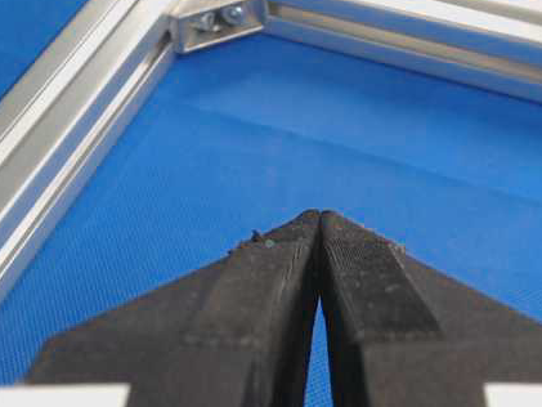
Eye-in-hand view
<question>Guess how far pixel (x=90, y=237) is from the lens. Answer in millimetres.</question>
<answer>273</answer>
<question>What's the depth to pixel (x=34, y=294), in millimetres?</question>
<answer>258</answer>
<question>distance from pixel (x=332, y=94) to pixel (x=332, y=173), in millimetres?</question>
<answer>41</answer>
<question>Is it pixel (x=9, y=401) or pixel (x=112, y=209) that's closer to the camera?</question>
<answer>pixel (x=9, y=401)</answer>
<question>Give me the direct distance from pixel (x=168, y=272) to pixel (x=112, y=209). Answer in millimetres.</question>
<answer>34</answer>
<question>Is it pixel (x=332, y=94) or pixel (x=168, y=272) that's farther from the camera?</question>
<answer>pixel (x=332, y=94)</answer>
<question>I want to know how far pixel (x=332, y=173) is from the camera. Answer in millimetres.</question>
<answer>289</answer>
